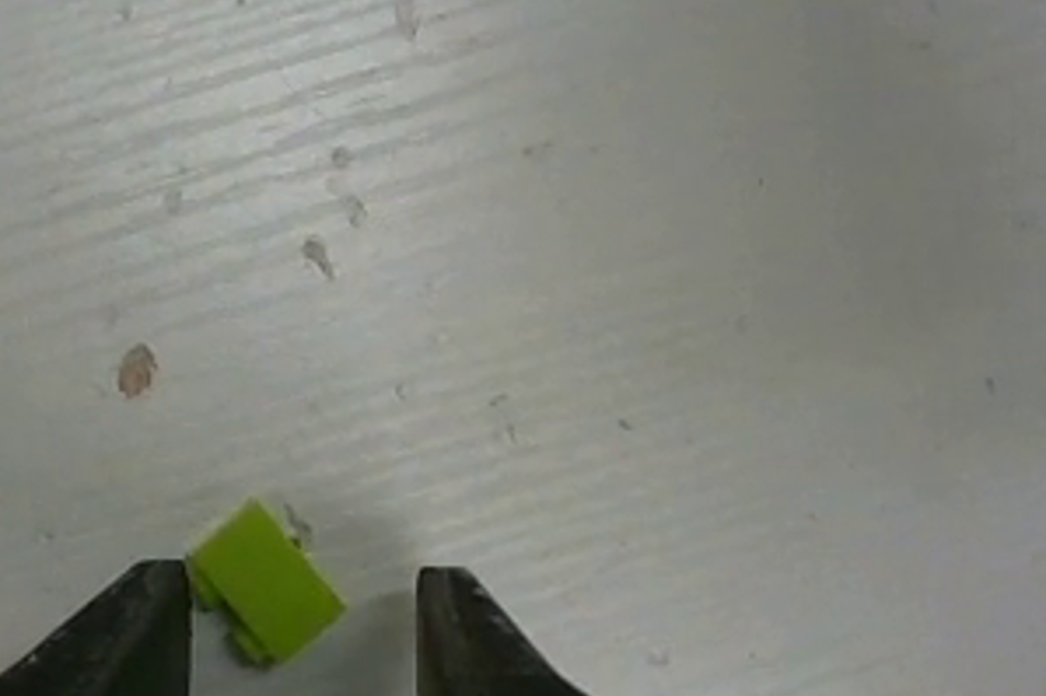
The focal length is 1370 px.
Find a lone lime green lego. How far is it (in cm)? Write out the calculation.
Location: (264, 575)
Edges: (218, 527), (306, 645)
Apparent size = √((306 − 218)² + (645 − 527)²) = 147 px
Real size ≈ 1.6 cm
Distance from the camera = focal length × real size ÷ apparent size = 1370 × 1.6 ÷ 147 = 14.9 cm
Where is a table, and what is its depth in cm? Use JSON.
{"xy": [823, 113], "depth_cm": 16.9}
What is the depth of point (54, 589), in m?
0.153
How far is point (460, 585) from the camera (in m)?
0.137
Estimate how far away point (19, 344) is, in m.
0.153
